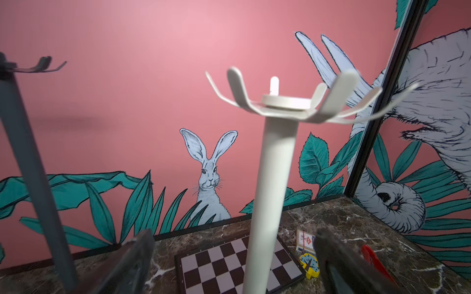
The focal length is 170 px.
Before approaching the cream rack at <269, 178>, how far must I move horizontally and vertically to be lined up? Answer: Right by 0.022 m and up by 0.028 m
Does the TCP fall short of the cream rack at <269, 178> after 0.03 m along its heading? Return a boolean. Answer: False
